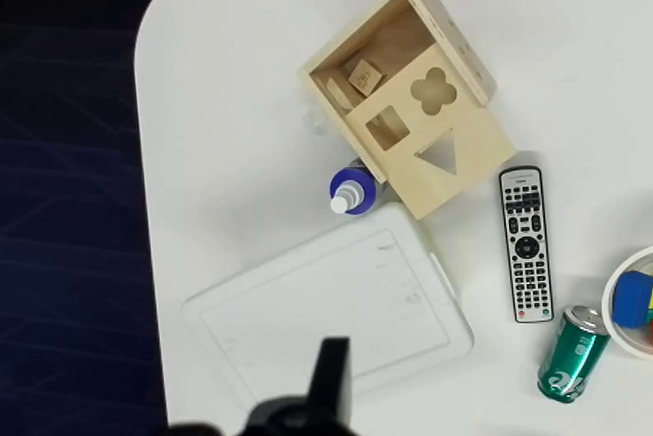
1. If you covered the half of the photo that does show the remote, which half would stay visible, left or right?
left
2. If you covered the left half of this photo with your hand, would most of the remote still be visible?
yes
